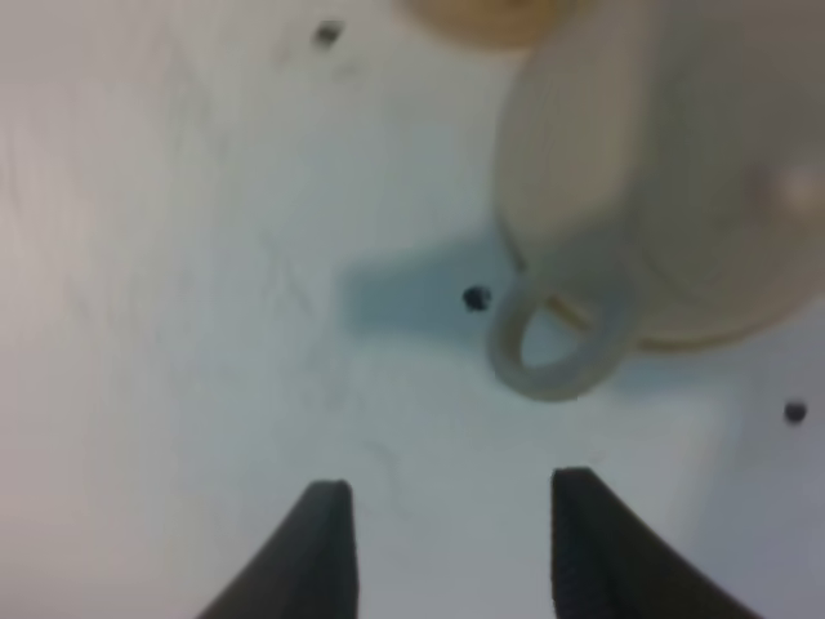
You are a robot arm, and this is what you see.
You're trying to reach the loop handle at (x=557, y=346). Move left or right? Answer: Right, judging by the image.
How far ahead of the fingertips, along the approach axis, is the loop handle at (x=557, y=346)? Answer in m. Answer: 0.109 m ahead.
